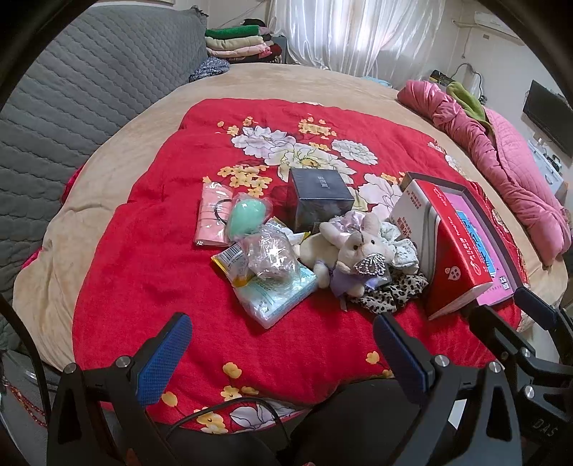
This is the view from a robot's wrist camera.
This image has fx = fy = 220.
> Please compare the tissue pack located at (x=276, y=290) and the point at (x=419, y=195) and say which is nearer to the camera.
tissue pack located at (x=276, y=290)
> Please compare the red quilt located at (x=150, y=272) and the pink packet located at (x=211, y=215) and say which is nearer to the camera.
red quilt
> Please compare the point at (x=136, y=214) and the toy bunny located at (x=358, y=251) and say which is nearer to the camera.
toy bunny located at (x=358, y=251)
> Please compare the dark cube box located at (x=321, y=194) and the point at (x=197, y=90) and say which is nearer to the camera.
dark cube box located at (x=321, y=194)
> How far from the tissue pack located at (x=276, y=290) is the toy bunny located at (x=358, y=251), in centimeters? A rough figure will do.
9
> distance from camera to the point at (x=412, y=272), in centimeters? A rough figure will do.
23
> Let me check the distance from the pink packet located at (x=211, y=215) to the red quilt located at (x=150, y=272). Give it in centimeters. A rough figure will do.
11
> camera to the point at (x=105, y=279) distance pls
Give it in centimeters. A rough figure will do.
20
